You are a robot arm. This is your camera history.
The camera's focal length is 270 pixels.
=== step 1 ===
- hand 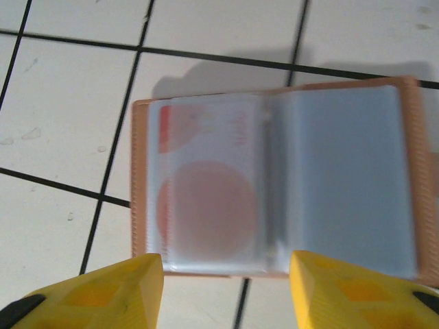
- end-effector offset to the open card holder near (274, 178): 28 millimetres right, then 2 millimetres up, then 60 millimetres forward
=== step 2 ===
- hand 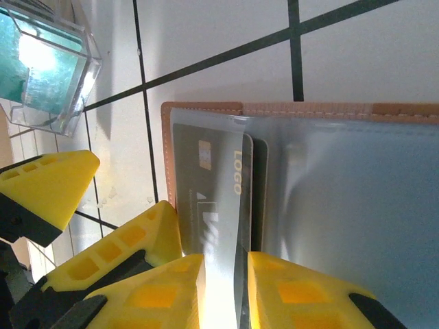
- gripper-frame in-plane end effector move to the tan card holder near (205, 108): 8 millimetres left, then 41 millimetres up
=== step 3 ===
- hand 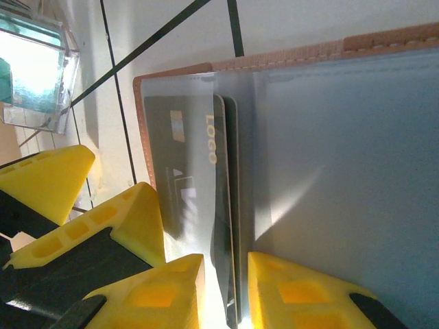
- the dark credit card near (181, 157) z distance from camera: 109 millimetres
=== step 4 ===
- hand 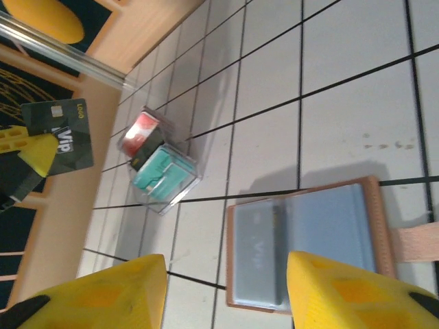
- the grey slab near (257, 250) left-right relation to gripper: right
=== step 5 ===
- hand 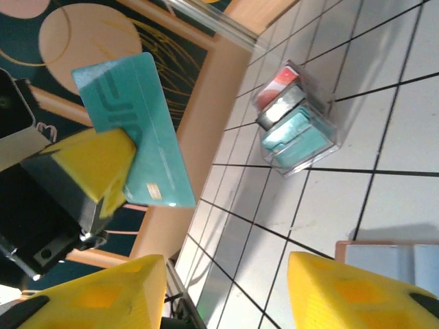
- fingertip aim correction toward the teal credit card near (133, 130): 47 millimetres left, then 26 millimetres up
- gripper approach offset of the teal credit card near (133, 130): 69 millimetres
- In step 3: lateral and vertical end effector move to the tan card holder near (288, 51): 17 millimetres right, then 68 millimetres up
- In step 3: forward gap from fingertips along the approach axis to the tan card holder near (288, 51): 15 millimetres
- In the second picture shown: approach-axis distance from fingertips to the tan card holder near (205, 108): 56 millimetres
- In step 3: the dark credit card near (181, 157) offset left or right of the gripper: 17 millimetres left
